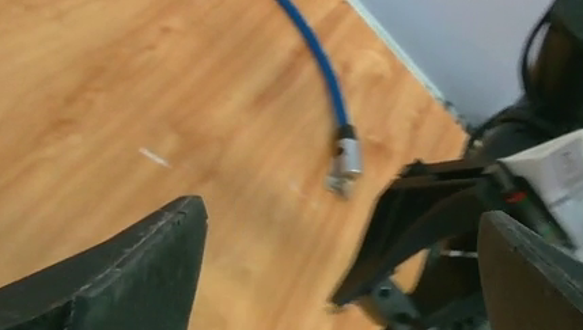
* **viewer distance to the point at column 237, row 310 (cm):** 50.1
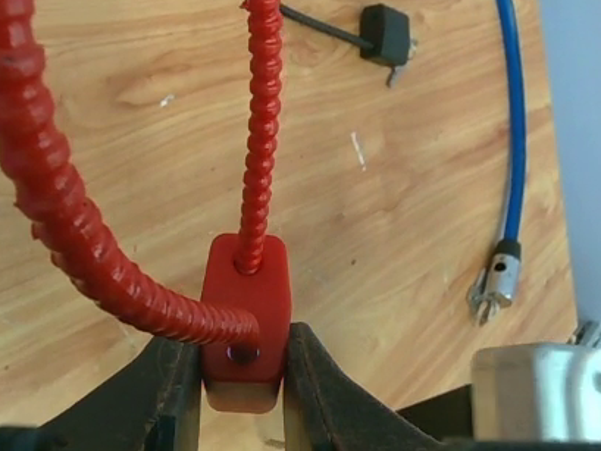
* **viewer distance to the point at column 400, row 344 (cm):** 44.7
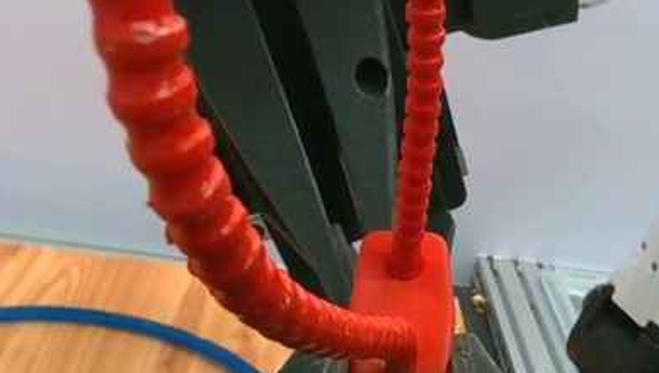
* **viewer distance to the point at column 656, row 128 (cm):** 75.3
